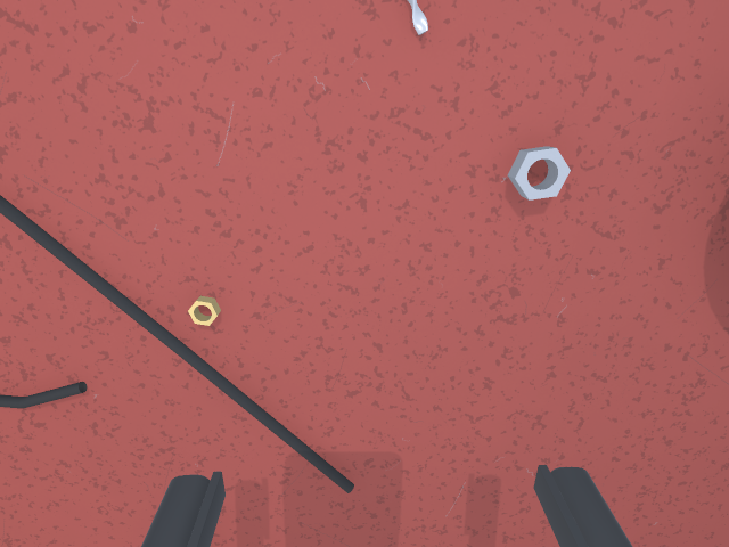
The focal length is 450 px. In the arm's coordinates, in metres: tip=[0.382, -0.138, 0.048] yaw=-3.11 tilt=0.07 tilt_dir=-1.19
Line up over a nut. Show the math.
Nut: at (199, 316)
Spot straight below the gripper: (375, 362)
Gap right in the picture ≈ -0.067 m
Gap up in the picture ≈ 0.022 m
Picture right, in the arm's axes = (cos(yaw), sin(yaw)) = (cos(-3.11), sin(-3.11)) = (-1.000, -0.032)
Picture up, in the arm's axes = (-sin(yaw), cos(yaw)) = (0.032, -1.000)
Move = gap right × picture right + gap up × picture up = -0.067 × (-1.000, -0.032) + 0.022 × (0.032, -1.000) = (0.068, -0.020) m
New position = tip + move = (0.382, -0.138) + (0.068, -0.020) = (0.450, -0.158) m
Distance to move = √(0.068² + (-0.020)²) = 0.071 m
Lined up to begin with (within 0.02 m)? 0.071 ≥ 0.02, so no
